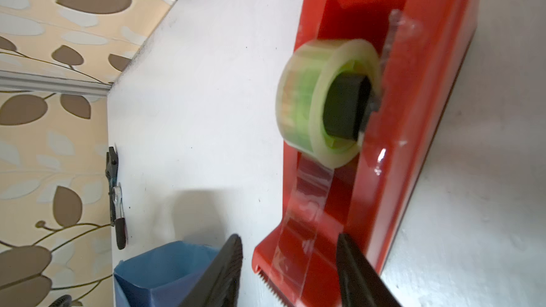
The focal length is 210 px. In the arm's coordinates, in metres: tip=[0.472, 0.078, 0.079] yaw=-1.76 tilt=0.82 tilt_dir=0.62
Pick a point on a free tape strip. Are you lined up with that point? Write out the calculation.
Free tape strip: at (307, 203)
Where the gripper would land if lowered vertically: (287, 245)
Gap right in the image ~ 0.002 m
Gap up in the image ~ 0.015 m
Image right, in the arm's axes = (cos(yaw), sin(yaw)) = (cos(-1.76), sin(-1.76)) = (-0.188, -0.982)
Image up, in the arm's axes = (-sin(yaw), cos(yaw)) = (0.982, -0.188)
Move = gap right * image right + gap up * image up = 0.002 * (-0.188, -0.982) + 0.015 * (0.982, -0.188) = (0.014, -0.005) m
Target = tip + move = (0.472, 0.078) + (0.014, -0.005) = (0.486, 0.073) m
Length of the move = sqrt(0.014**2 + (-0.005)**2) = 0.015 m
Lined up (within 0.02 m)? 0.015 < 0.02, so yes
